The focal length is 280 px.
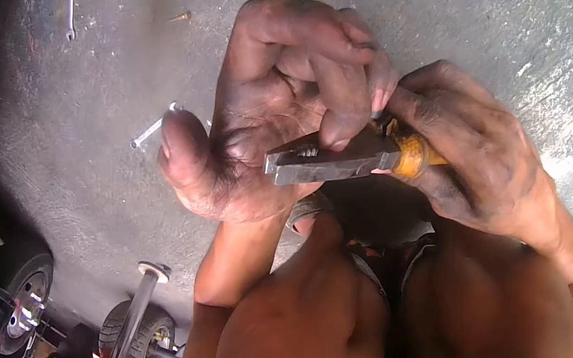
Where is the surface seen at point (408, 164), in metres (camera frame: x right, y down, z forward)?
(0.060, -0.007, 0.129)

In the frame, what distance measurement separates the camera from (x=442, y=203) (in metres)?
0.155

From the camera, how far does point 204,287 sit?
29.4cm

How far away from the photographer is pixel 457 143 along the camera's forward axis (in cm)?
11.7

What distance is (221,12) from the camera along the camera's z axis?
14.19 inches

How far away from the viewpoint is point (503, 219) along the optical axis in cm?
12.9

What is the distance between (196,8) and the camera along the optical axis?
1.172 feet

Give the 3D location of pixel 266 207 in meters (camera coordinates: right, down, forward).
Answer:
(-0.011, 0.015, 0.149)

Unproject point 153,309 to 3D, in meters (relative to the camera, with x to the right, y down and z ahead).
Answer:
(-0.596, 0.601, 1.076)

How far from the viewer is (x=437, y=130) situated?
0.400ft

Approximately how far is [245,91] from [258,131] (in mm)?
23

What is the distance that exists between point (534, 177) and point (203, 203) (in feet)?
0.613

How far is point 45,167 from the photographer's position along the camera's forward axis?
0.653 meters

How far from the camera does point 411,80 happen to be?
16.2cm
